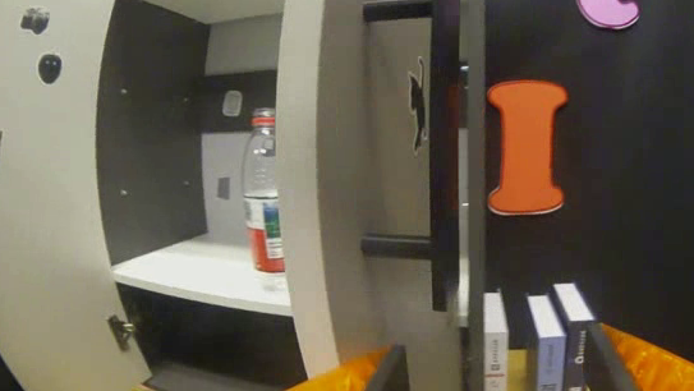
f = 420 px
Please estimate how far the spot at x=252, y=50 lies from the spot at x=214, y=239. I need it in cm. Format: JSON -> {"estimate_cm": 39.7}
Which is the closer of the two, the spot at x=681, y=377 or the spot at x=252, y=50? Format: JSON -> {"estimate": "spot at x=681, y=377"}
I want to know how far the spot at x=639, y=116 is from the camera. I need it in cm. Format: JSON -> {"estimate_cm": 66.9}
